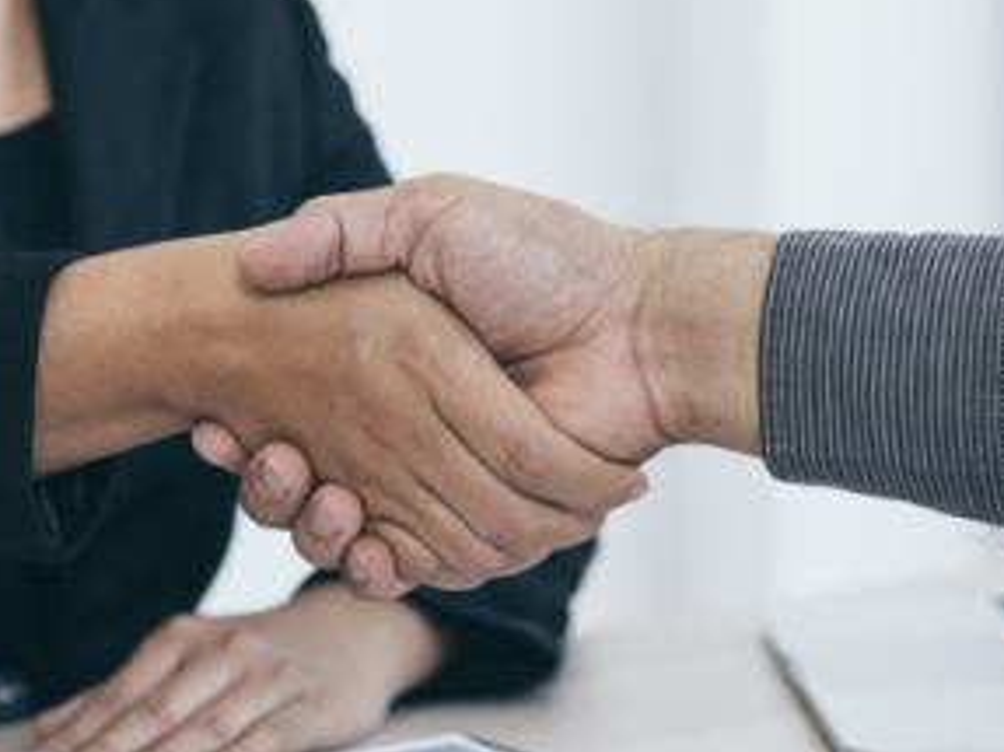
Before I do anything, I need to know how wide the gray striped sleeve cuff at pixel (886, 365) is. Approximately 97 millimeters.
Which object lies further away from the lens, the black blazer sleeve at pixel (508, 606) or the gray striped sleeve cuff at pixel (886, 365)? The black blazer sleeve.
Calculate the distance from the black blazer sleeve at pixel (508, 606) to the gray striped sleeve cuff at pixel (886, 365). Approximately 285 millimeters.
